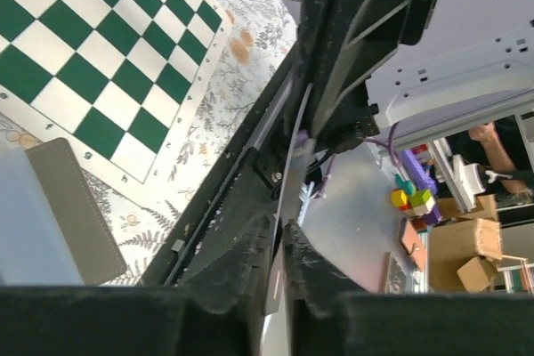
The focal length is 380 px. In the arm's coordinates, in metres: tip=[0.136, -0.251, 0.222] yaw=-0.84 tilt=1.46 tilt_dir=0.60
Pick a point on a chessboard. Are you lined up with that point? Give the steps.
Chessboard: at (79, 41)
Where the gripper would land if lowered straight down: (43, 297)
Error right in the image ≈ -0.038 m (measured in the arm's xy plane; from this camera angle, the point appears right of the landing spot)
Error up in the image ≈ 0.222 m
Image right, in the arm's axes = (cos(yaw), sin(yaw)) = (cos(-0.84), sin(-0.84)) = (0.667, -0.745)
Image up, in the arm's axes = (-sin(yaw), cos(yaw)) = (0.745, 0.667)
Move = error right × image right + error up × image up = -0.038 × (0.667, -0.745) + 0.222 × (0.745, 0.667) = (0.140, 0.176) m
Goal = tip + move = (0.136, -0.251) + (0.140, 0.176) = (0.276, -0.075) m
Distance to move = √(0.140² + 0.176²) = 0.225 m
Lined up (within 0.02 m)? 0.225 ≥ 0.02, so no
